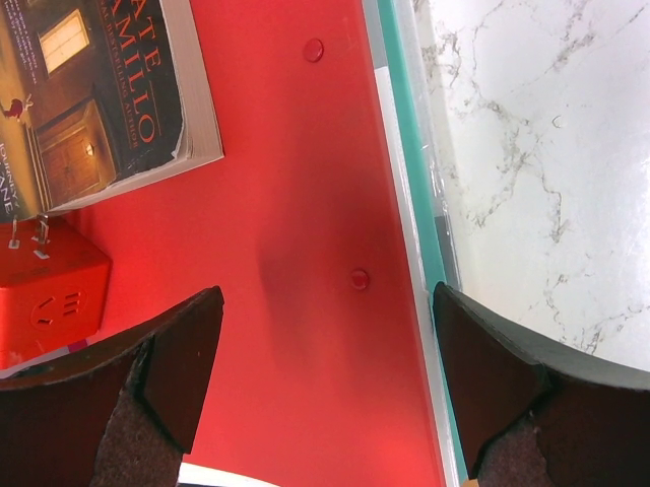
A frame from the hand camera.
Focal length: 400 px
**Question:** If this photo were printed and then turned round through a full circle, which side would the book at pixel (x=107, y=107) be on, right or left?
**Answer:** Left

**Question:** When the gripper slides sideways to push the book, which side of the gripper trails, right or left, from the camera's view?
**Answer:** Right

